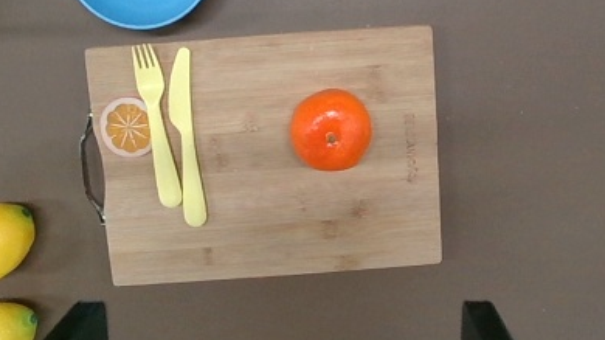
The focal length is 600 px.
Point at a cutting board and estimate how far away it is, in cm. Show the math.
Pixel: (283, 219)
Opposite edges: (103, 166), (436, 144)
Span in the image = √((436 − 103)² + (166 − 144)²) = 334 px
Actual span ≈ 32.1 cm
Depth = focal length × actual span / span in the image = 600 × 32.1 / 334 = 57.7 cm
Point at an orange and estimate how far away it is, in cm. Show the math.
Pixel: (331, 120)
Opposite edges: (290, 129), (371, 129)
Span in the image = 371 − 290 = 81 px
Actual span ≈ 7.1 cm
Depth = focal length × actual span / span in the image = 600 × 7.1 / 81 = 52.6 cm
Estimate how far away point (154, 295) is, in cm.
60.9
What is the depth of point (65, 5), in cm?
57.2
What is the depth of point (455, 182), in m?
0.602
